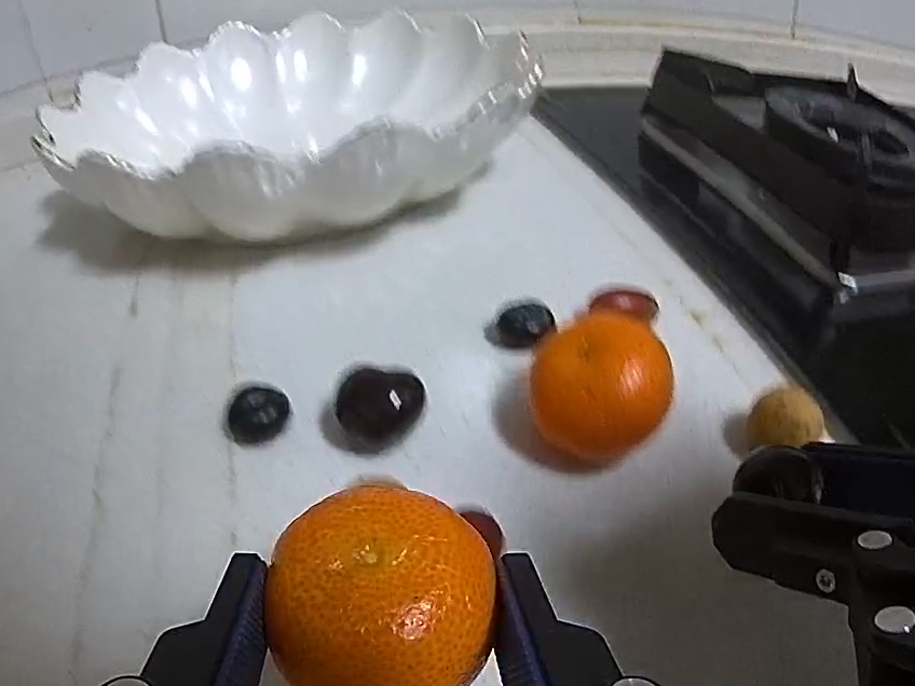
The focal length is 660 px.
The span of the dark berry at (x=377, y=405) from edge to edge is 2.8 cm.
Given the dark berry at (x=377, y=405) and the bigger orange at (x=377, y=580), the farther one from the lens is the dark berry.
Going straight from the dark berry at (x=377, y=405) to the bigger orange at (x=377, y=580) covers 10.4 cm.
